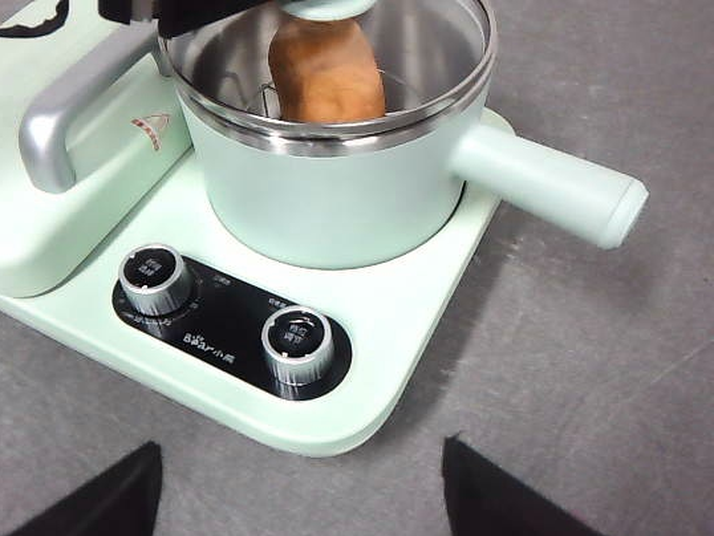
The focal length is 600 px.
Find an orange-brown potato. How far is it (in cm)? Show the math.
Location: (325, 73)
Edge pixels: (272, 70), (377, 70)
Apparent size = 377 - 272 = 105 px
Actual size ~ 5.5 cm
Depth = focal length * actual size / apparent size = 600 * 5.5 / 105 = 31.4 cm
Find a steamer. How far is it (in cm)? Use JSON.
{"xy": [328, 199], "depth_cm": 27.8}
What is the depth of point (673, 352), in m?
0.34
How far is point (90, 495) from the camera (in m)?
0.10
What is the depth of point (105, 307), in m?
0.32
